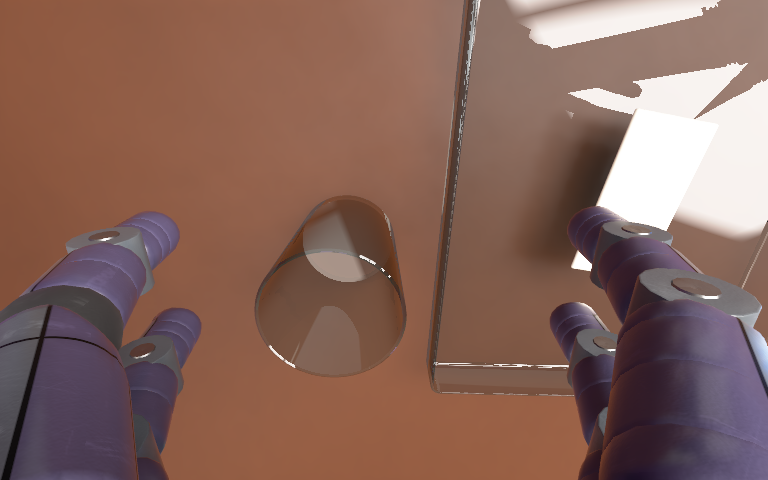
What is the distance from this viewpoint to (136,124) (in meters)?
0.32

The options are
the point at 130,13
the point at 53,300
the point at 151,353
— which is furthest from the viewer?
the point at 130,13

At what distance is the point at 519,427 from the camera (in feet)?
1.53

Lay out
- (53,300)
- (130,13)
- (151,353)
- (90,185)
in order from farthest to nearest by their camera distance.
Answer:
(90,185) > (130,13) > (151,353) > (53,300)

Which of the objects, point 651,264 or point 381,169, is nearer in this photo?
point 651,264

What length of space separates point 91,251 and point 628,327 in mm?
136

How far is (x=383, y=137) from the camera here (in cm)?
33.0

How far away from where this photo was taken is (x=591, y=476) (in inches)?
3.49

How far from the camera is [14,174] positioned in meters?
0.34

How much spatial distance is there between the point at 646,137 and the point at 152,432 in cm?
35.6

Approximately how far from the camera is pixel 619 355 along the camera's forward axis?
7.0cm

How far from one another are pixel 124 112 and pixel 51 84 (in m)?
0.06

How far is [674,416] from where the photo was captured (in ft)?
0.16

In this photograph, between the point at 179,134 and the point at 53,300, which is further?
the point at 179,134

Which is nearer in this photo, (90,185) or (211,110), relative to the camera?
(211,110)

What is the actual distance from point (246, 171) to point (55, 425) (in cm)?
31.9

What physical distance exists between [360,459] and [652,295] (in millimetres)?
507

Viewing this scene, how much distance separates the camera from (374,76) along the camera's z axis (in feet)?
1.02

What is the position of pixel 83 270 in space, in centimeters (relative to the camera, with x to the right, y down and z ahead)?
(-7.5, 0.8, 8.9)

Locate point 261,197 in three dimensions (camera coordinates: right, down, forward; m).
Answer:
(-0.119, -0.041, 0.349)

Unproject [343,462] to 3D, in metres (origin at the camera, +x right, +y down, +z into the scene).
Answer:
(-0.055, 0.303, 0.488)

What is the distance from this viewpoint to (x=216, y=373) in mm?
429

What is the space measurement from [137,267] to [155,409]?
4.4 cm
